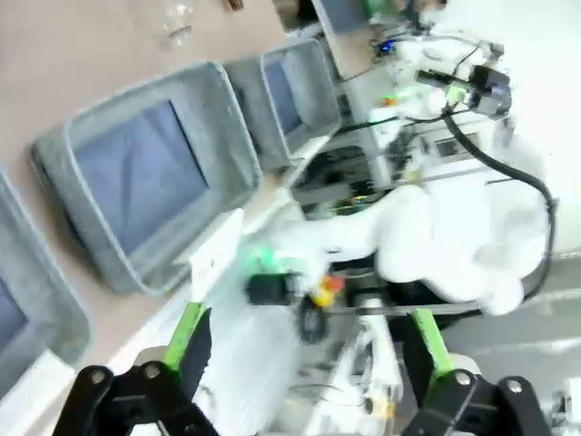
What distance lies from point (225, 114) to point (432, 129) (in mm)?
2432

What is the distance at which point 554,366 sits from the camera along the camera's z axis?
2291 millimetres

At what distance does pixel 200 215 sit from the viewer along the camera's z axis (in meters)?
0.551

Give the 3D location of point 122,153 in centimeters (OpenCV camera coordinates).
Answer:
(-22.7, -8.8, 44.8)

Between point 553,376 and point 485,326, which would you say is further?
point 485,326

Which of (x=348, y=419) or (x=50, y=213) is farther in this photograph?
(x=348, y=419)

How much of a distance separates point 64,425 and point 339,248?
0.821 metres

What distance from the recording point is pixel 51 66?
1.196 ft

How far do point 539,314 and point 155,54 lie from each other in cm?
356.8

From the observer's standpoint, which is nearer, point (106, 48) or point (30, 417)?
point (30, 417)

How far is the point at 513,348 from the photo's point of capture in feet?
8.587

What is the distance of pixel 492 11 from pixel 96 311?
3.516m

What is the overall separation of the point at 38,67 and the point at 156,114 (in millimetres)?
196

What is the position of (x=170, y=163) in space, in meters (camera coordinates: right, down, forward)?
(-0.179, -0.083, 0.519)

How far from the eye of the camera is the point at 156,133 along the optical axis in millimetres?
502

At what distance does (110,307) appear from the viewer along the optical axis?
41.2 centimetres

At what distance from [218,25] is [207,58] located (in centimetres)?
9.7

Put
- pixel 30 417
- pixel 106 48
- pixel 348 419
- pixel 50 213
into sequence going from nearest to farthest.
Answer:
pixel 30 417, pixel 50 213, pixel 106 48, pixel 348 419

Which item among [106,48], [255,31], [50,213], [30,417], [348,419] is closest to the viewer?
[30,417]

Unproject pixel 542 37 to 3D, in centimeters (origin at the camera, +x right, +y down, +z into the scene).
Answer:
(225.7, -162.2, 237.7)

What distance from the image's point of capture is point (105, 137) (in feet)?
1.399

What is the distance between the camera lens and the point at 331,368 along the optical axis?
3.379ft

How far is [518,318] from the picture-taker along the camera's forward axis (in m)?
2.809
